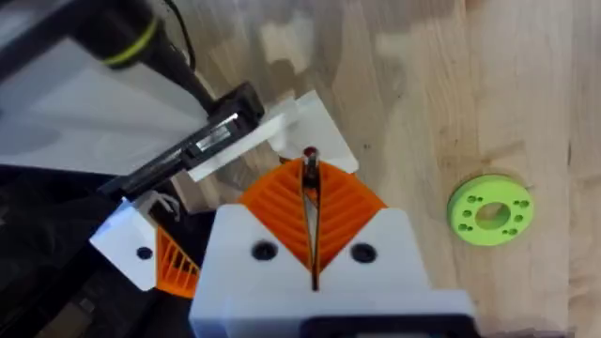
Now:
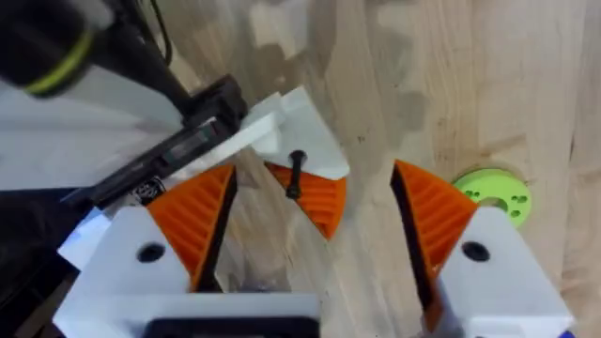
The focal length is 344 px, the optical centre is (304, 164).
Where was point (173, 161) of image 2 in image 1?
[198, 154]
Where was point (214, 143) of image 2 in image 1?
[236, 137]
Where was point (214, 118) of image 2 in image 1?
[236, 115]
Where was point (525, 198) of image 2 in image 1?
[527, 203]
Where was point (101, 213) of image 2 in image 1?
[131, 205]
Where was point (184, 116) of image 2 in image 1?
[209, 114]
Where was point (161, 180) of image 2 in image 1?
[187, 173]
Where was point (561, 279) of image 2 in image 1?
[568, 287]
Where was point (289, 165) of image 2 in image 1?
[304, 160]
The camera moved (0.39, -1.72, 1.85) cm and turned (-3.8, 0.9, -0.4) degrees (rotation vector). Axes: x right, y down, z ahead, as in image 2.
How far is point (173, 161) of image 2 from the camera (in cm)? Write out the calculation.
In image 1: (198, 154)
Lens distortion: small
Without the rotation = (198, 154) rotated by (3.8, -0.9, 0.4) degrees = (192, 130)
Disparity in y = 130 - 161 = -31 px
Pixels from centre = 130 - 164 = -34 px
Depth = (focal length · move down - pixels from centre · move ahead) / disparity = (344 · (-1.72) - (-34) · 1.85) / (-31) = (-591.68 - (-62.9)) / (-31) = -528.78 / (-31) = 17.1 cm
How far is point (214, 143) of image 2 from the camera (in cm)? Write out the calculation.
In image 1: (236, 137)
Lens distortion: small
Without the rotation = (236, 137) rotated by (3.8, -0.9, 0.4) degrees = (230, 113)
Disparity in y = 113 - 143 = -30 px
Pixels from centre = 113 - 164 = -51 px
Depth = (focal length · move down - pixels from centre · move ahead) / disparity = (344 · (-1.72) - (-51) · 1.85) / (-30) = (-591.68 - (-94.35)) / (-30) = -497.33 / (-30) = 16.6 cm
